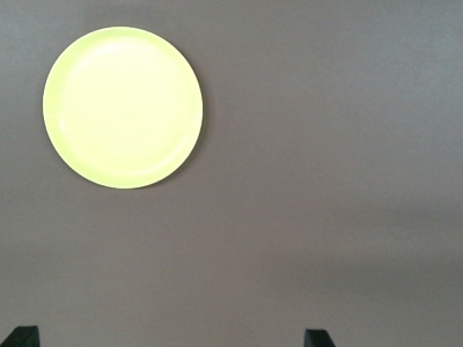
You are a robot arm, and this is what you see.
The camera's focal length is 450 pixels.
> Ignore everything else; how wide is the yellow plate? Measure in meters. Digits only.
0.185
